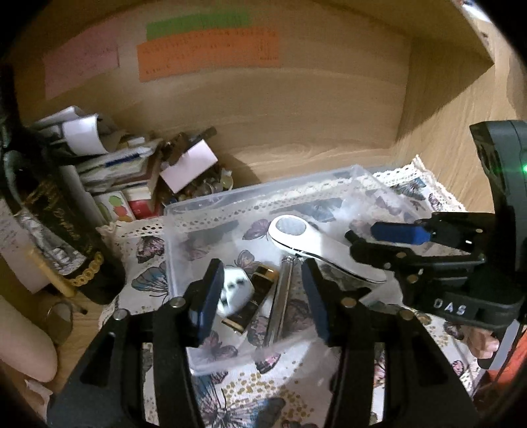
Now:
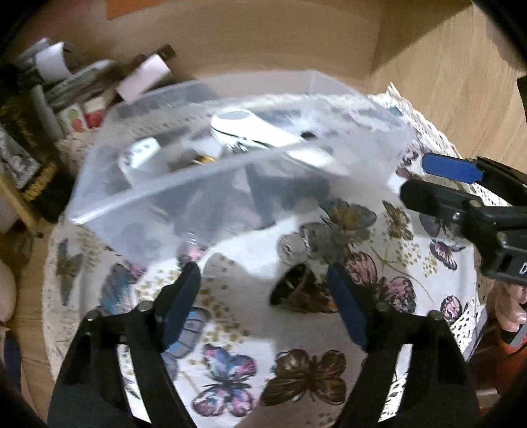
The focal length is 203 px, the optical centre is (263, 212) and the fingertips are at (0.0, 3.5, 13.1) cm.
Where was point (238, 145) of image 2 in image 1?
[296, 257]
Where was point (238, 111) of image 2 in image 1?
[295, 221]
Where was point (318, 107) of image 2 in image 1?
[354, 193]
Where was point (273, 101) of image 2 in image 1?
[314, 188]
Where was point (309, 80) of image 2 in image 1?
[351, 172]
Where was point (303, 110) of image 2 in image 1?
[342, 198]
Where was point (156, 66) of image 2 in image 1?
[203, 154]
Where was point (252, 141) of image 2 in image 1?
[307, 253]
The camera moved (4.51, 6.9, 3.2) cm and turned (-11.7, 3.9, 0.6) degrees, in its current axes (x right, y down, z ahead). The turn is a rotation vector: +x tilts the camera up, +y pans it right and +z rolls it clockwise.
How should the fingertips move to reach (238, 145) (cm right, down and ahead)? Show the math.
Match in image 1: (296, 257)
Lens distortion: small
Without the rotation = (296, 257) rotated by (11.7, -3.9, -0.6) degrees = (282, 214)
Parallax in y = 214 - 145 = 69 px
Pixels from centre = 214 - 212 = 2 px
Depth = (focal length * move down - pixels from centre * move ahead) / parallax = (203 * 6.9 - 2 * 3.2) / 69 = (1400.7 - 6.4) / 69 = 1394.3 / 69 = 20.2 cm
Right of the camera ≈ -2.6 cm
Down from the camera ≈ -7.0 cm
Offset = (right, down, depth) - fingertips = (-2.6, -7.0, 20.2) - (0.0, 3.5, 13.1) = (-2.6, -10.5, 7.1) cm
Is that point where the fingertips would close? no
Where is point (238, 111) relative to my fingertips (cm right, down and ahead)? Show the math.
Match in image 1: (295, 221)
Lens distortion: too large to triangulate
Depth ≈ 19.8 cm
Right of the camera ≈ -2.7 cm
Down from the camera ≈ -11.0 cm
Offset = (right, down, depth) - fingertips = (-2.7, -11.0, 19.8) - (0.0, 3.5, 13.1) = (-2.7, -14.5, 6.7) cm
Is that point where the fingertips would close? no
